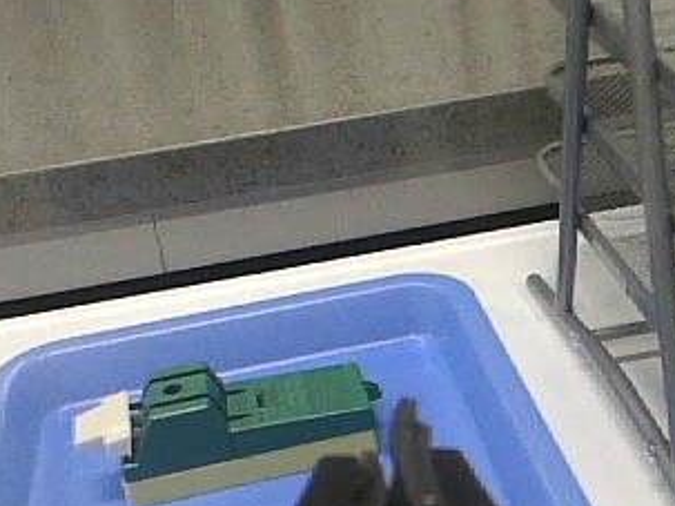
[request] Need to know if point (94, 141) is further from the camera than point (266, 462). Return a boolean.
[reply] true
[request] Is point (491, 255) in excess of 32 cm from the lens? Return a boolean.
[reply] true
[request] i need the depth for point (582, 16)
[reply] approximately 47.6 cm
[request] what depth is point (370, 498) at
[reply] approximately 10.5 cm
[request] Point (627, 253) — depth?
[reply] approximately 56.1 cm
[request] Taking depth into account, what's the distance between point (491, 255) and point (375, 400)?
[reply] approximately 17.0 cm
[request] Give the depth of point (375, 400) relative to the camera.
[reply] approximately 56.0 cm
